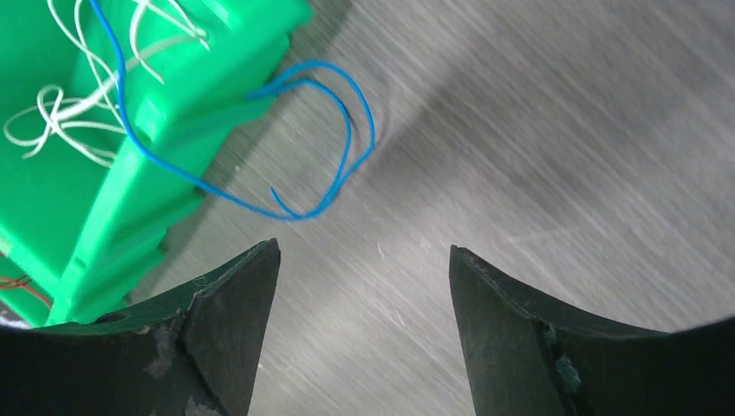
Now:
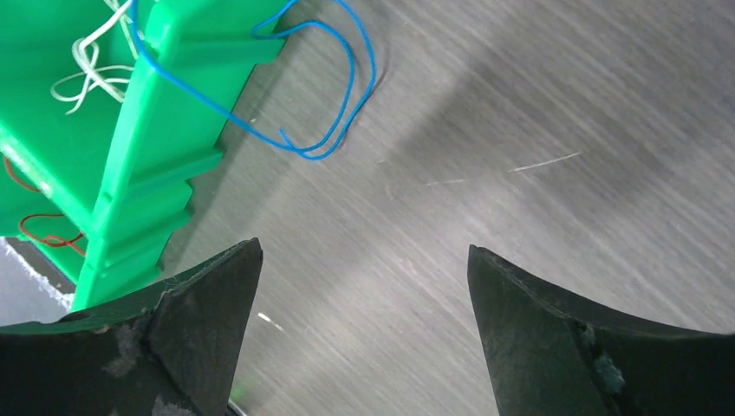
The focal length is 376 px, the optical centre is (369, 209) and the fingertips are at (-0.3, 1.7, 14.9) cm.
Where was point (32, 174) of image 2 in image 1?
out of view
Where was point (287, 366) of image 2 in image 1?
[268, 399]
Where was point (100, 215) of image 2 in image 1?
[71, 279]
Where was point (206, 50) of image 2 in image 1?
[196, 123]
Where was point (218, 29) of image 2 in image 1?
[213, 100]
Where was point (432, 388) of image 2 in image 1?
out of view
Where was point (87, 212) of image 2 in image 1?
[55, 277]
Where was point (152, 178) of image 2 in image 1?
[128, 237]
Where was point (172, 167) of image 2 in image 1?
[150, 222]
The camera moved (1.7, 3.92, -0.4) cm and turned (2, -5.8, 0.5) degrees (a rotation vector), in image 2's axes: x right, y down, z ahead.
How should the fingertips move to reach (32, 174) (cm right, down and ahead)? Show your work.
Match in image 1: out of view, so can't triangulate
Depth by eye ≈ 21.0 cm
Right of the camera ≈ -19.1 cm
Down from the camera ≈ -2.0 cm
From the fingertips = (right, down, depth) − fingertips = (-19.1, -2.0, 21.0) − (-0.3, 1.7, 14.9) = (-18.8, -3.7, 6.1) cm
Would closing now pinch that exact spot? no
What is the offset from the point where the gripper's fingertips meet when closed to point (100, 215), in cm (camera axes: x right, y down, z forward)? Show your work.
Match in image 1: (71, 279)
Lens distortion: small
Corrected for the turn = (71, 279) rotated by (-2, 5.8, -0.5) degrees = (127, 290)
Parallax in y = 290 − 215 = 75 px
Pixels from centre = 290 − 209 = 81 px
Depth = (focal length × move down − pixels from centre × move ahead) ÷ parallax = (376 × 3.92 − 81 × (-0.4)) ÷ 75 = (1473.92 − (-32.4)) ÷ 75 = 1506.32 ÷ 75 = 20.1 cm
Right of the camera ≈ -14.6 cm
Down from the camera ≈ 0.3 cm
From the fingertips = (right, down, depth) − fingertips = (-14.6, 0.3, 20.1) − (-0.3, 1.7, 14.9) = (-14.3, -1.4, 5.2) cm
Would closing now pinch that exact spot? no
